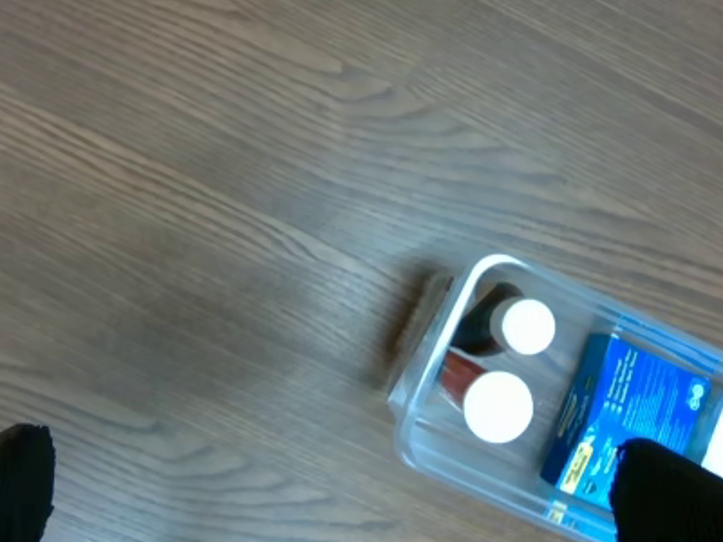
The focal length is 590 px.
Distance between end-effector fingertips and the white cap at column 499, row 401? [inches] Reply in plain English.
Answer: The distance separating the white cap at column 499, row 401 from the fingertips is 8.2 inches.
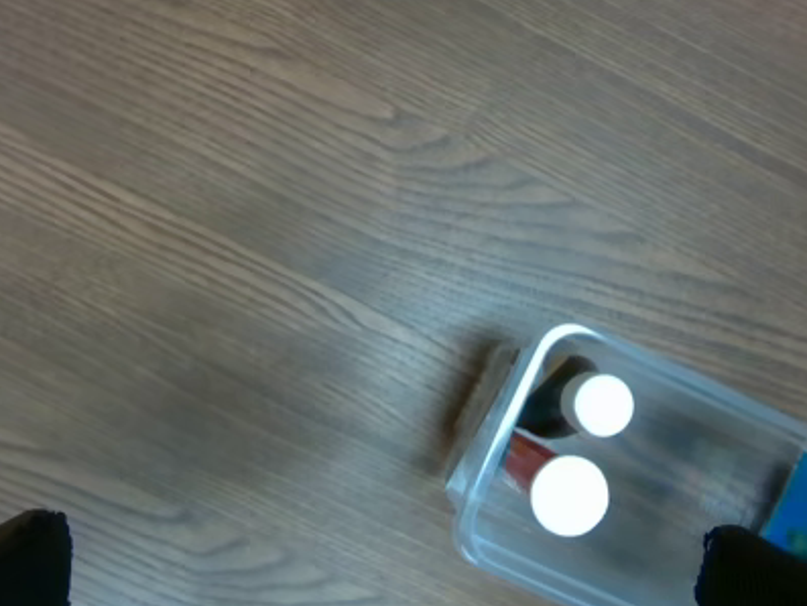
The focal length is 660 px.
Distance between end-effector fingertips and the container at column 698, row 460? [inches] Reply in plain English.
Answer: The distance separating the container at column 698, row 460 from the fingertips is 16.1 inches.
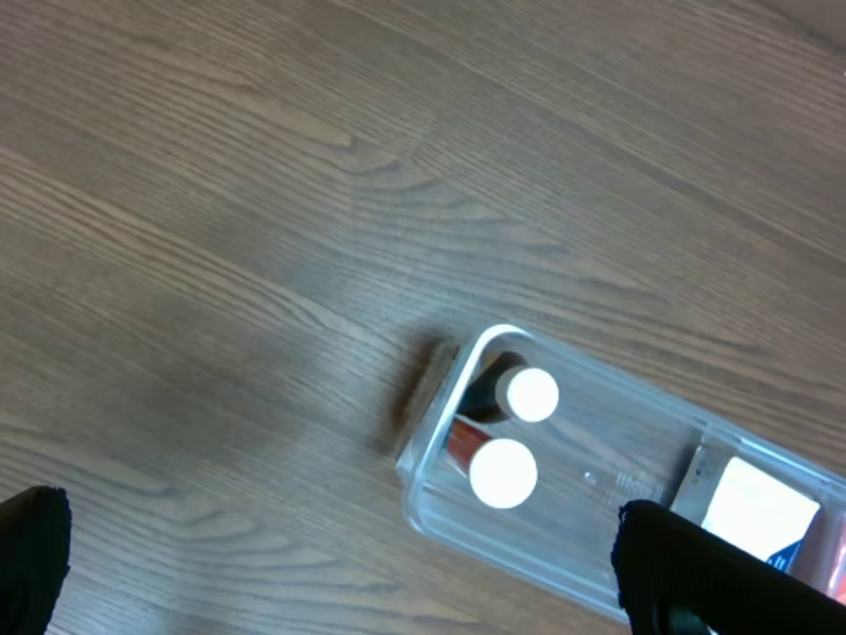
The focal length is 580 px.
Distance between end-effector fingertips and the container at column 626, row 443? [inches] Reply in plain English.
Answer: The distance separating the container at column 626, row 443 from the fingertips is 16.3 inches.
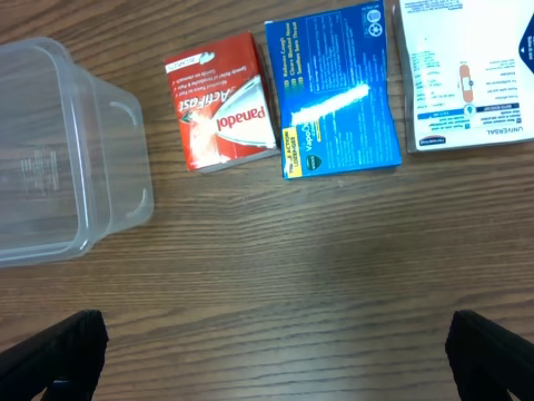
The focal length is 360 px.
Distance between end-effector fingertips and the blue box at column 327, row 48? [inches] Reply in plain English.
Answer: The distance separating the blue box at column 327, row 48 from the fingertips is 8.1 inches.
